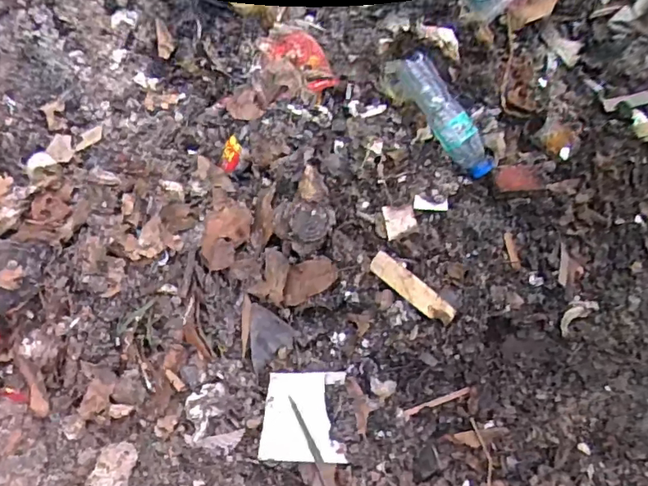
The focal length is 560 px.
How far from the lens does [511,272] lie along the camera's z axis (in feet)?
3.24

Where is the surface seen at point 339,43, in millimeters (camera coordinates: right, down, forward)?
(28, -370, 1040)

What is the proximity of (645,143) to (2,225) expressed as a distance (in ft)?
3.97

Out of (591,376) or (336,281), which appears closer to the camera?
(336,281)

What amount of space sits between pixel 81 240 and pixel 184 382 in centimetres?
27.3

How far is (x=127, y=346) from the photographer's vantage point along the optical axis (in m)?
0.83

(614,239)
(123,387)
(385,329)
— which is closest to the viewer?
(123,387)

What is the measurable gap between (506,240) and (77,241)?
722mm

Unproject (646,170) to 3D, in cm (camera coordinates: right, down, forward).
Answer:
(67.0, -15.1, 116.5)

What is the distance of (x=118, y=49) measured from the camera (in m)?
1.08

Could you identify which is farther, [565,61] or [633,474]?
[565,61]

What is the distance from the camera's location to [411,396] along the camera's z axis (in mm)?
897

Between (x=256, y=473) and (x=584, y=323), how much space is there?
2.085 ft

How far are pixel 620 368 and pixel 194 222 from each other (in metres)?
0.81

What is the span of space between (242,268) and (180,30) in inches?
20.24

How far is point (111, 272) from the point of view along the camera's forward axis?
0.85 metres

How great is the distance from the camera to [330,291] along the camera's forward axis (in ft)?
2.75

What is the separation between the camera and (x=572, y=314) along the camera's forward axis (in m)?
1.01

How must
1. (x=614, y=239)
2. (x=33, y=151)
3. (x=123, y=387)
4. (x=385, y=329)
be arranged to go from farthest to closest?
(x=614, y=239) > (x=33, y=151) > (x=385, y=329) > (x=123, y=387)

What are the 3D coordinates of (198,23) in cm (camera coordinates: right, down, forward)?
(-23.2, -40.7, 104.2)

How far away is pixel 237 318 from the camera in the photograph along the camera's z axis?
83.6 centimetres

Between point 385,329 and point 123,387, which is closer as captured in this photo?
point 123,387

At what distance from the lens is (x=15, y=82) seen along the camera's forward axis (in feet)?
3.47
